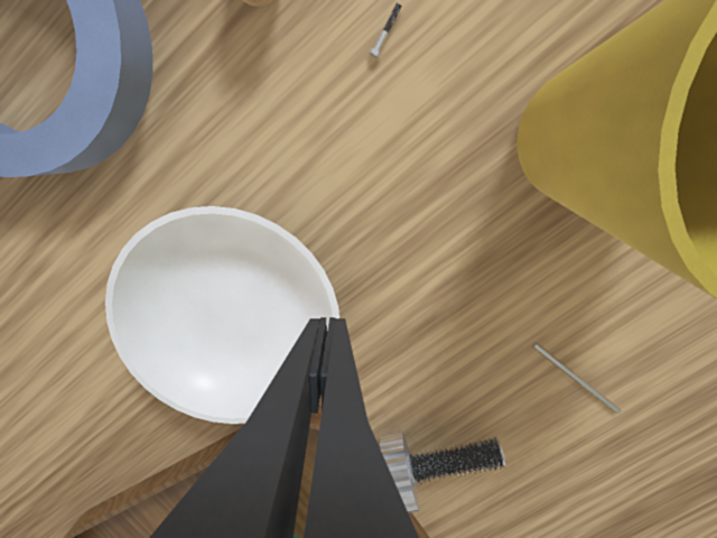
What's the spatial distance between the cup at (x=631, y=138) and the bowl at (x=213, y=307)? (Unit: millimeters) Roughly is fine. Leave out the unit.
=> 184
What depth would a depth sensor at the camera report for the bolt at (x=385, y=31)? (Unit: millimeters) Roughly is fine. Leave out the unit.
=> 168
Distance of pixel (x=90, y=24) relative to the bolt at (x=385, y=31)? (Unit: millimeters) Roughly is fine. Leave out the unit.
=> 113
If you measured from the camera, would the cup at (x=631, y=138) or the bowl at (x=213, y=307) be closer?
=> cup
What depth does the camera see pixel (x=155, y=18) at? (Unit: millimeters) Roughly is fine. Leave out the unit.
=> 172
